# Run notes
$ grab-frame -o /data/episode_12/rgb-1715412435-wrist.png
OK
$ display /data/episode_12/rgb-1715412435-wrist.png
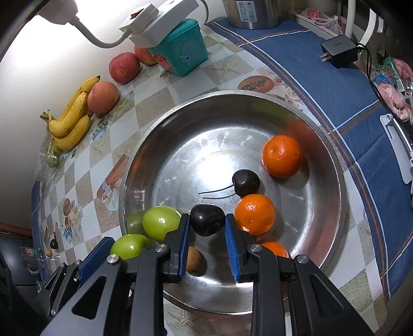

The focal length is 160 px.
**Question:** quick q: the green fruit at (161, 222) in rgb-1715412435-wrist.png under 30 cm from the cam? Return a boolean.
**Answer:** true

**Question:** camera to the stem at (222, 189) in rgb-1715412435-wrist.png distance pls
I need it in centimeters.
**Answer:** Measured from the camera, the stem at (222, 189) in rgb-1715412435-wrist.png is 15 cm away.

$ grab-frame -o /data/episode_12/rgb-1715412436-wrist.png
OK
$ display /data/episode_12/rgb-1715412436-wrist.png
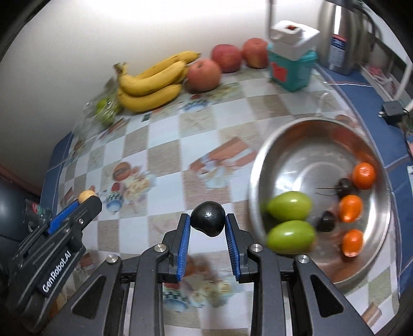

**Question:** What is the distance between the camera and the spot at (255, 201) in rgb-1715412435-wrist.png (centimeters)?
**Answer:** The depth of the spot at (255, 201) in rgb-1715412435-wrist.png is 12 cm.

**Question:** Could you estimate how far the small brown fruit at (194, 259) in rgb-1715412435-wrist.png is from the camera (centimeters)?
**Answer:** The camera's distance to the small brown fruit at (194, 259) in rgb-1715412435-wrist.png comes out to 14 cm.

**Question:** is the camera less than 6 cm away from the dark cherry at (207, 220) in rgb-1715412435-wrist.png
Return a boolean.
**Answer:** false

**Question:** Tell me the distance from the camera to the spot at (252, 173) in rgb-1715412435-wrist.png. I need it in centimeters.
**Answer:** The camera's distance to the spot at (252, 173) in rgb-1715412435-wrist.png comes out to 14 cm.

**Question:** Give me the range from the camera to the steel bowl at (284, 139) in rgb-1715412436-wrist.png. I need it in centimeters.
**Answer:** The camera's distance to the steel bowl at (284, 139) in rgb-1715412436-wrist.png comes out to 19 cm.

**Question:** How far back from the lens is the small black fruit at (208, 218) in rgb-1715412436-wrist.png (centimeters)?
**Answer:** The small black fruit at (208, 218) in rgb-1715412436-wrist.png appears at a camera distance of 12 cm.

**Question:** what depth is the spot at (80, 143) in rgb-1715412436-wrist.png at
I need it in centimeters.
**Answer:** The camera is separated from the spot at (80, 143) in rgb-1715412436-wrist.png by 39 cm.

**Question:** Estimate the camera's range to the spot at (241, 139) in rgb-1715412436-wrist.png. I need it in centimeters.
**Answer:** In camera coordinates, the spot at (241, 139) in rgb-1715412436-wrist.png has a depth of 24 cm.

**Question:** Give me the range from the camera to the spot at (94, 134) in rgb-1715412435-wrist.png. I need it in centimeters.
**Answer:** The depth of the spot at (94, 134) in rgb-1715412435-wrist.png is 26 cm.

